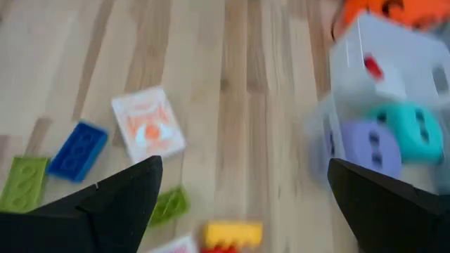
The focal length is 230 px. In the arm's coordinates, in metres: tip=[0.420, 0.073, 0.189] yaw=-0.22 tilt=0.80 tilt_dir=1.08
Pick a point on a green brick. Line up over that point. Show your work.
Green brick: at (22, 189)
Where the gripper would land: (192, 202)
Error right in the picture ≈ -0.179 m
Error up in the picture ≈ 0.006 m
Picture right, in the arm's axes = (cos(yaw), sin(yaw)) = (cos(-0.22), sin(-0.22)) = (0.976, -0.218)
Picture up, in the arm's axes = (-sin(yaw), cos(yaw)) = (0.218, 0.976)
Move = error right × picture right + error up × picture up = -0.179 × (0.976, -0.218) + 0.006 × (0.218, 0.976) = (-0.173, 0.045) m
New position = tip + move = (0.420, 0.073) + (-0.173, 0.045) = (0.247, 0.118) m
Length of the move = √((-0.173)² + 0.045²) = 0.179 m
Lined up to begin with (within 0.02 m)? 0.179 ≥ 0.02, so no
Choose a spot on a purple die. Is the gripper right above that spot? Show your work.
Purple die: at (370, 146)
Where the gripper would land: (192, 202)
Error right in the picture ≈ 0.210 m
Error up in the picture ≈ 0.064 m
Picture right, in the arm's axes = (cos(yaw), sin(yaw)) = (cos(-0.22), sin(-0.22)) = (0.976, -0.218)
Picture up, in the arm's axes = (-sin(yaw), cos(yaw)) = (0.218, 0.976)
Move = error right × picture right + error up × picture up = 0.210 × (0.976, -0.218) + 0.064 × (0.218, 0.976) = (0.219, 0.017) m
New position = tip + move = (0.420, 0.073) + (0.219, 0.017) = (0.639, 0.090) m
Length of the move = √(0.219² + 0.017²) = 0.220 m
Lined up (within 0.02 m)? 0.220 ≥ 0.02, so no
